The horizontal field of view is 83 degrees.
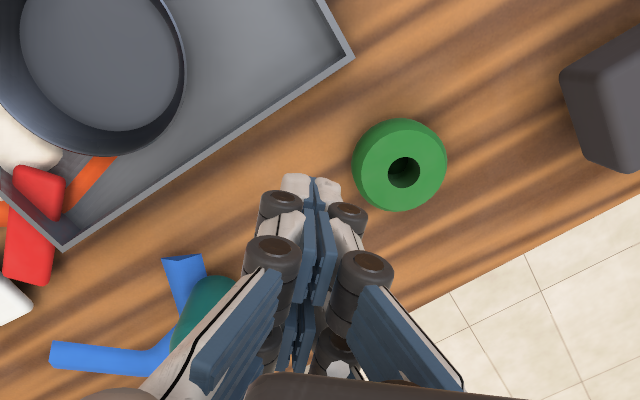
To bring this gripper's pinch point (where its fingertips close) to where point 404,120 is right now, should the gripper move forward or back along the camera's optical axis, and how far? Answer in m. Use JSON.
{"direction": "forward", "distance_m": 0.152}

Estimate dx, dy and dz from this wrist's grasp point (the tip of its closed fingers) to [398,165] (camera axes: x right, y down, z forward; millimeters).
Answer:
(81, -50, 189)

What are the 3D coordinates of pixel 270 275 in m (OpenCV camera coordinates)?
(-0.012, 0.018, 0.084)

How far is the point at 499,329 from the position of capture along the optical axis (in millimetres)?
1447

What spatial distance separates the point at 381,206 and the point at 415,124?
0.075m

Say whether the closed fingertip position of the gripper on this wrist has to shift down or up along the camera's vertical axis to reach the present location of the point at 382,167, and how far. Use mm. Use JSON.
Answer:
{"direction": "up", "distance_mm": 45}

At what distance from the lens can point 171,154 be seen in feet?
1.044

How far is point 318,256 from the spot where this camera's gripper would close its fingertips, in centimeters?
4.4

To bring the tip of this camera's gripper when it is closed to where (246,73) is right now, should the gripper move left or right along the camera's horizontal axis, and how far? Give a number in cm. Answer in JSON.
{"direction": "left", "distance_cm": 5.3}

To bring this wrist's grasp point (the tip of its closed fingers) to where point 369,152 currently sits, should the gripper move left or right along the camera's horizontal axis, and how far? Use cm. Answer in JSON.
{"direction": "right", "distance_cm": 4.8}

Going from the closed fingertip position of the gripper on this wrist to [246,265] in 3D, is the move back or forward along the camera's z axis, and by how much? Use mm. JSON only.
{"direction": "back", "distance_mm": 58}

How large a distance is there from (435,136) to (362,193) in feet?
0.253

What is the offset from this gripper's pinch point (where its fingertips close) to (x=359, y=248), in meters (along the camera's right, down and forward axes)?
(0.020, -0.003, -0.037)

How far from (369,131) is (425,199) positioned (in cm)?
7.7

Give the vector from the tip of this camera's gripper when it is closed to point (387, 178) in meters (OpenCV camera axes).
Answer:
(0.065, -0.036, 0.155)

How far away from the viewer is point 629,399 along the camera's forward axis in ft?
5.463

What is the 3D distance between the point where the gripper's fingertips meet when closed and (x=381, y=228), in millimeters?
229

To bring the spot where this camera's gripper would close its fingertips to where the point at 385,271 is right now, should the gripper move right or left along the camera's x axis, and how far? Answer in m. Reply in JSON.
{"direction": "right", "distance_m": 0.025}

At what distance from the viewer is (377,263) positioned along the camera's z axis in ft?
0.318

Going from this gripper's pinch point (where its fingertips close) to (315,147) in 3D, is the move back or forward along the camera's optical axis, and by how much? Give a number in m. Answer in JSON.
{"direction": "forward", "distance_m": 0.180}
